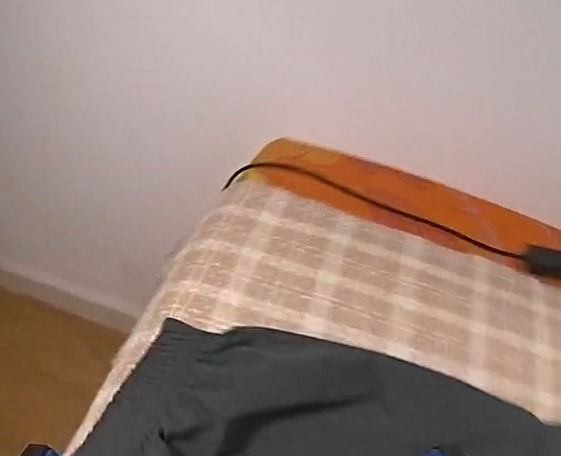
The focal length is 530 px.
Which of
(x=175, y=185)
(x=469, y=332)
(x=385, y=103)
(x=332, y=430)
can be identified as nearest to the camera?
(x=332, y=430)

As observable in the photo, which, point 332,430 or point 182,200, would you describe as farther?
point 182,200

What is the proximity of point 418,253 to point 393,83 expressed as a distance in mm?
118

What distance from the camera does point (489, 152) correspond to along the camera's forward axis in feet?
1.146

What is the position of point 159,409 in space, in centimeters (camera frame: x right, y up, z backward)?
(-5.0, -7.5, -20.5)

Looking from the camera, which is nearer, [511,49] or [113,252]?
[511,49]

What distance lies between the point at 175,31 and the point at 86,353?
41.2 cm

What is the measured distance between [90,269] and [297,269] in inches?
13.83

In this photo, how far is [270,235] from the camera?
0.308 m

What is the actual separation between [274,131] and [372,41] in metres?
0.105

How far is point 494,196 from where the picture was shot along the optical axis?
0.367 m

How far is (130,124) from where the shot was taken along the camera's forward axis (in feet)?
1.397

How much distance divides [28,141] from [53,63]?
0.097 meters

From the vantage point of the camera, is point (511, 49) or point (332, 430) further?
point (511, 49)

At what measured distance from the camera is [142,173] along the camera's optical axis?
0.455 m

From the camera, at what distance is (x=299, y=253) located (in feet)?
0.985

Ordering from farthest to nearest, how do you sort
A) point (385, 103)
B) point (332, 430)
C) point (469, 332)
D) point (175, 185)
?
point (175, 185) > point (385, 103) > point (469, 332) > point (332, 430)

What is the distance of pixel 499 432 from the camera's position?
226 millimetres

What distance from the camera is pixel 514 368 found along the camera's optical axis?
260mm

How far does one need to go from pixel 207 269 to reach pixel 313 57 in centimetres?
17.1

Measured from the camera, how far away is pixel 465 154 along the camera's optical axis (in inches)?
14.06

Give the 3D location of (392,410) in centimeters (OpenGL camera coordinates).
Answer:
(5.3, -8.2, -22.7)

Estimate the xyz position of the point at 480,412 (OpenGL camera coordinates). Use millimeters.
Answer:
(100, -87, -233)
